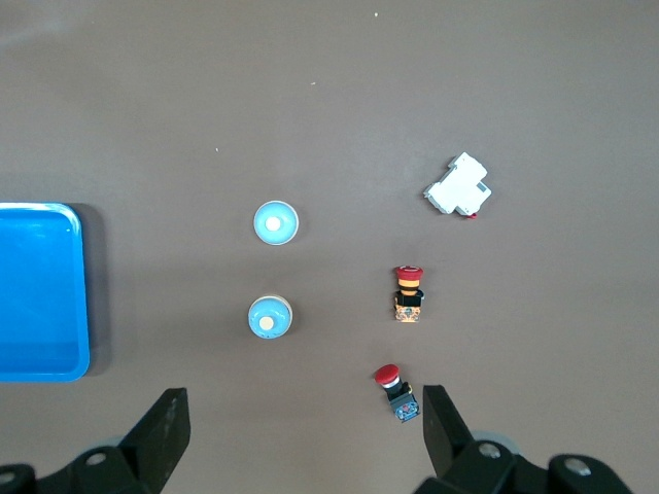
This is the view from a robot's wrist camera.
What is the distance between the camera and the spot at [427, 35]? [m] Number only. 0.553
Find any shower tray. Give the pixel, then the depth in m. no shower tray in view
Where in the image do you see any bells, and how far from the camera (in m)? [268, 318], 0.557 m
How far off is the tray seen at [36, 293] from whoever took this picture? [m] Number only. 0.597
